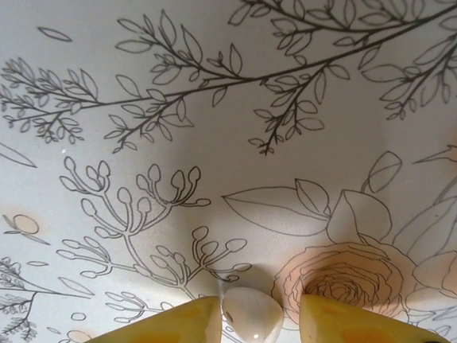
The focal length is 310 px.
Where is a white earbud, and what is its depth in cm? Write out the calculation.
Location: (253, 317)
Edges: (237, 334), (270, 296)
Span in the image = √((270 − 237)² + (334 − 296)²) = 50 px
Actual span ≈ 1.5 cm
Distance from the camera = focal length × actual span / span in the image = 310 × 1.5 / 50 = 9.3 cm
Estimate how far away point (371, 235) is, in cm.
7.7
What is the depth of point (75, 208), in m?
0.08
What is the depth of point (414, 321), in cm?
9.4
